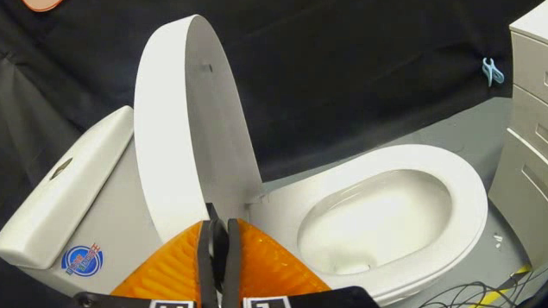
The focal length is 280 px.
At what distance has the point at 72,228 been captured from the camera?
0.770 ft

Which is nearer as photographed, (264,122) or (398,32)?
(398,32)

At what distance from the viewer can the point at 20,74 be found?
2.418 ft

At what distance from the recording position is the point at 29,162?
2.435ft

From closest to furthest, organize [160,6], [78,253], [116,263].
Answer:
[78,253], [116,263], [160,6]

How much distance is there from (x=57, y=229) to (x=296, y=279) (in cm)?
25.4

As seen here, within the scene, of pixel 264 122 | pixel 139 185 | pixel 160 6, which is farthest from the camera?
pixel 264 122

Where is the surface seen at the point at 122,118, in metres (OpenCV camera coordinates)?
(-0.252, -0.063, 0.423)

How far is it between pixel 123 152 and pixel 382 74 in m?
1.012

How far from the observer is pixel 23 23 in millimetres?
676

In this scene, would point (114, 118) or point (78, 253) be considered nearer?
point (78, 253)

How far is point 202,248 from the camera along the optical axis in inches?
4.48

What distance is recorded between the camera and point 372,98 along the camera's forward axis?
1.133 metres

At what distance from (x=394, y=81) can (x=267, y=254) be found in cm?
115.7

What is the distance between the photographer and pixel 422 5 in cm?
84.4

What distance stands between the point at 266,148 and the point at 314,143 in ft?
0.725

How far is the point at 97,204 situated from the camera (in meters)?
0.286

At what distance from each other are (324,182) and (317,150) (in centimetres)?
75.3

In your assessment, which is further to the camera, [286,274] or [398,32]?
[398,32]

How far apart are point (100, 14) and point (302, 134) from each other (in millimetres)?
988

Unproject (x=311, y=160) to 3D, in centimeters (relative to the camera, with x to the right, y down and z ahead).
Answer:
(18.5, 4.2, 136.9)

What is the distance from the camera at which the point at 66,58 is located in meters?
0.833

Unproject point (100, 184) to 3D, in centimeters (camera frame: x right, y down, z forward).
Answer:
(-20.9, 5.1, 30.1)
